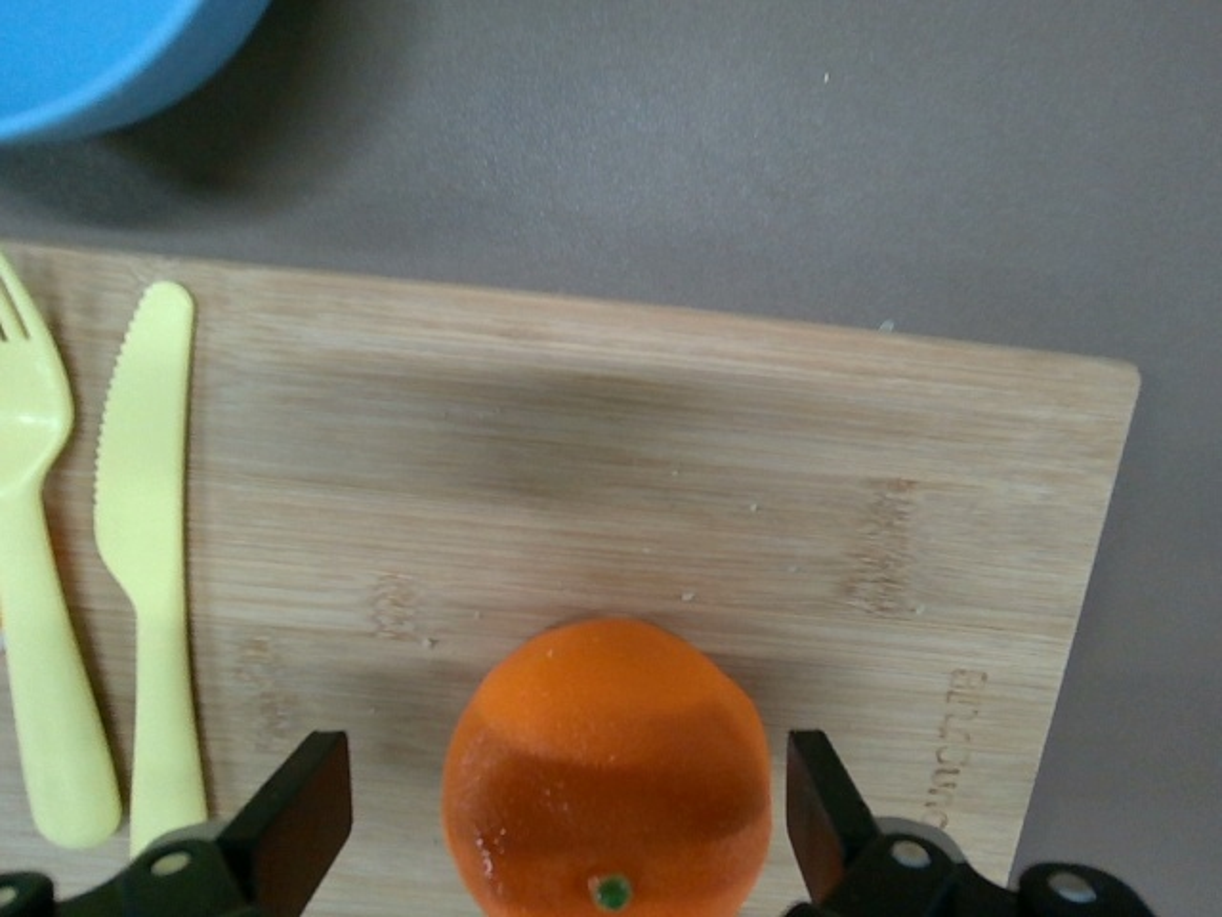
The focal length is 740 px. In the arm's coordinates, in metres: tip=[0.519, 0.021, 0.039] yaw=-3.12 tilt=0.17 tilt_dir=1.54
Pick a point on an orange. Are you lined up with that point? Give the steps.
Orange: at (604, 782)
Where the gripper would land: (570, 746)
Gap right in the image: about 0.008 m
Gap up in the image: about 0.006 m (measured in the arm's xy plane; from this camera angle, the point appears below the landing spot)
Image right, in the arm's axes = (cos(yaw), sin(yaw)) = (cos(-3.12), sin(-3.12)) = (-1.000, -0.022)
Image up, in the arm's axes = (-sin(yaw), cos(yaw)) = (0.022, -1.000)
Move = gap right * image right + gap up * image up = 0.008 * (-1.000, -0.022) + 0.006 * (0.022, -1.000) = (-0.008, -0.006) m
Goal = tip + move = (0.519, 0.021) + (-0.008, -0.006) = (0.511, 0.015) m
Distance to move = sqrt((-0.008)^2 + (-0.006)^2) = 0.010 m
Lined up (within 0.02 m)? 0.010 < 0.02, so yes
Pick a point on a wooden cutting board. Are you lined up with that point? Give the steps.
Wooden cutting board: at (440, 472)
Where the gripper would land: (570, 746)
Gap right in the image: about -0.033 m
Gap up in the image: about 0.055 m
Image right, in the arm's axes = (cos(yaw), sin(yaw)) = (cos(-3.12), sin(-3.12)) = (-1.000, -0.022)
Image up, in the arm's axes = (-sin(yaw), cos(yaw)) = (0.022, -1.000)
Move = gap right * image right + gap up * image up = -0.033 * (-1.000, -0.022) + 0.055 * (0.022, -1.000) = (0.034, -0.054) m
Goal = tip + move = (0.519, 0.021) + (0.034, -0.054) = (0.553, -0.033) m
Distance to move = sqrt(0.034^2 + (-0.054)^2) = 0.064 m
Lined up (within 0.02 m)? 0.064 >= 0.02, so no
